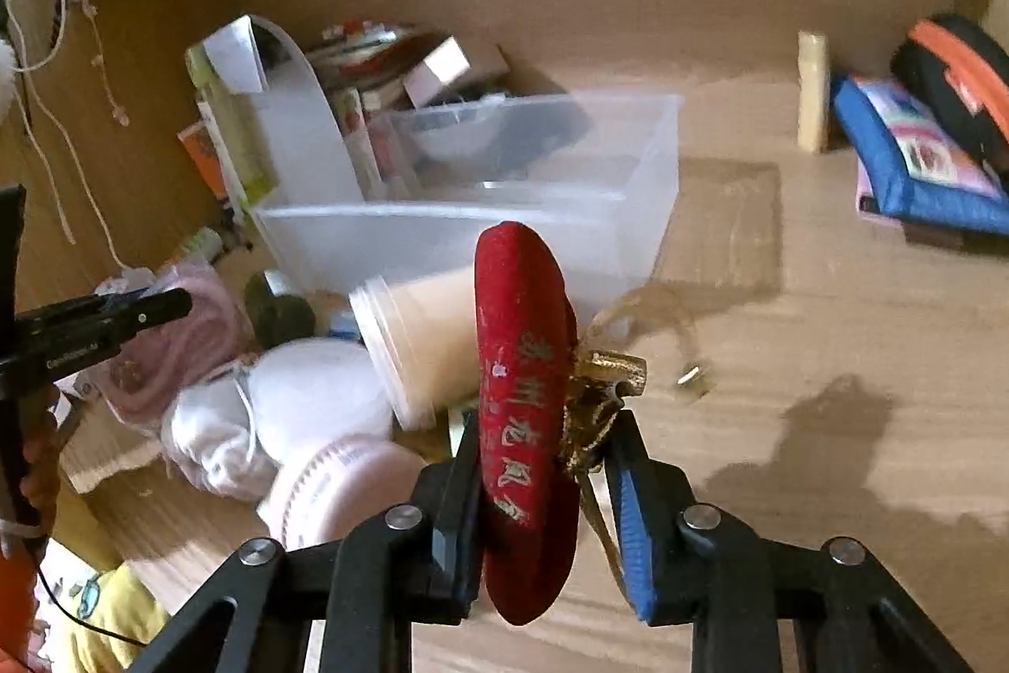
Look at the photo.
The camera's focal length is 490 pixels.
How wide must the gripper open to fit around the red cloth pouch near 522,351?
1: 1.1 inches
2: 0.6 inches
2

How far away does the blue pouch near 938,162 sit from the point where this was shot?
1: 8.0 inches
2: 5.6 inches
1

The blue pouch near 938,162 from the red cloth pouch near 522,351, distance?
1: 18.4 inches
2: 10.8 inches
2

